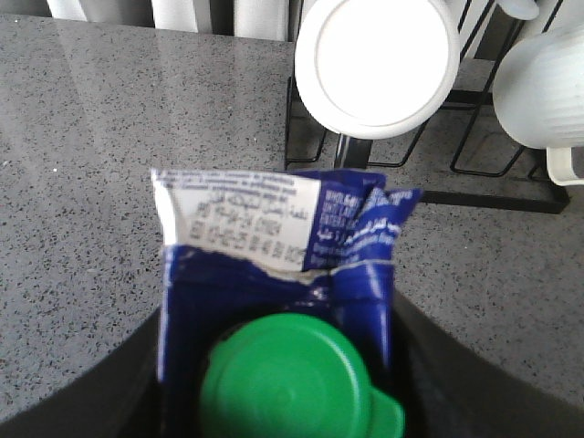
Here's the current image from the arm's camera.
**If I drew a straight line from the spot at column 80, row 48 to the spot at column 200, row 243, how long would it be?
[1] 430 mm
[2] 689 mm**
1

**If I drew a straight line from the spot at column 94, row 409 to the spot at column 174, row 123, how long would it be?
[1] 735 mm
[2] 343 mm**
2

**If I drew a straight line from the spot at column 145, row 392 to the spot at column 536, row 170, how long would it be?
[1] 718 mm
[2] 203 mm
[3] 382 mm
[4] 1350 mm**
3

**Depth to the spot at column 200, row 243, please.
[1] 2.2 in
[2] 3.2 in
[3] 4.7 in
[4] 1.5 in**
2

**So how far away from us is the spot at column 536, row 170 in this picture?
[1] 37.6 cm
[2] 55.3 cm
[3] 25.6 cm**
1

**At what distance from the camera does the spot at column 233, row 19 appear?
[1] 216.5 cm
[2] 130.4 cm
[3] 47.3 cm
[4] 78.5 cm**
3

